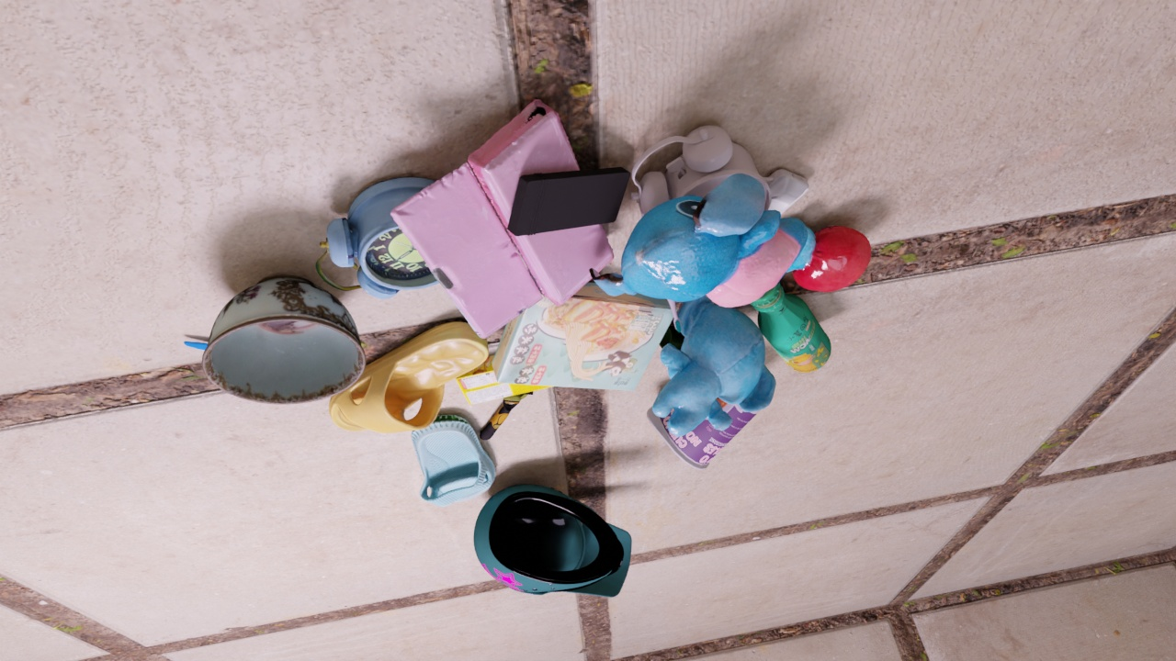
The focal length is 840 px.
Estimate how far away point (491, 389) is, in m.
1.104
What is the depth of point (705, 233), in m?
0.790
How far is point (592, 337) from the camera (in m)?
1.010
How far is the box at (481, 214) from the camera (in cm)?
82.9
